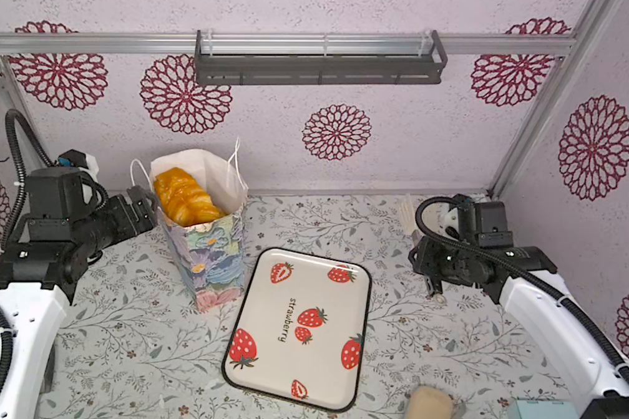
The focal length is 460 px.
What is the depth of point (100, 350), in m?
0.960
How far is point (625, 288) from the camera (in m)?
0.861
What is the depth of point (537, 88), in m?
1.054
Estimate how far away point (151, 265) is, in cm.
109.7
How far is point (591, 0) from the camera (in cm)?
88.8
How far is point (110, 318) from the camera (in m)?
1.009
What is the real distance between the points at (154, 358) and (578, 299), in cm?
90.7
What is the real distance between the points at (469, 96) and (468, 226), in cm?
53.2
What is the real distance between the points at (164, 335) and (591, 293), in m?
0.884
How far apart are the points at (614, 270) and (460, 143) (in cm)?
44.8
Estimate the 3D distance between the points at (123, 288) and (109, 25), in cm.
55.6
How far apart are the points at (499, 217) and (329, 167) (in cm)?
61.9
